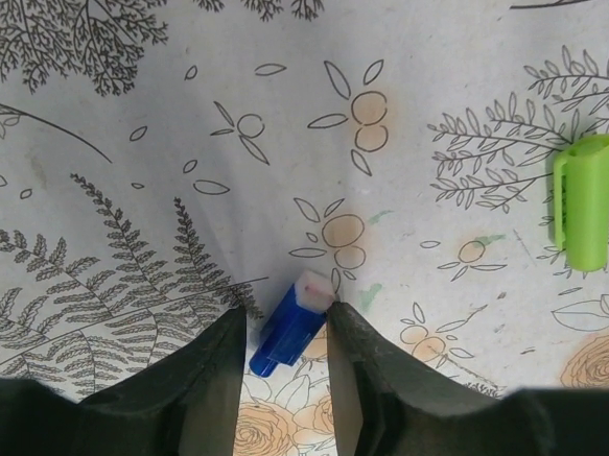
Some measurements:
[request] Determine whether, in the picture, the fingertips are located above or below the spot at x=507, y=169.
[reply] below
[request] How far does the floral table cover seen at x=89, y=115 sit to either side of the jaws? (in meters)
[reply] 0.050 m left
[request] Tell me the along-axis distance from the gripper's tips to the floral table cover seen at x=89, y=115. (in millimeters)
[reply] 19 mm
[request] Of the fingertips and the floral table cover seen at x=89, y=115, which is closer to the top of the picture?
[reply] the floral table cover seen at x=89, y=115
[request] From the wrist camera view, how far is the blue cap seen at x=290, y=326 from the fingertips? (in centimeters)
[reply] 0.6 cm
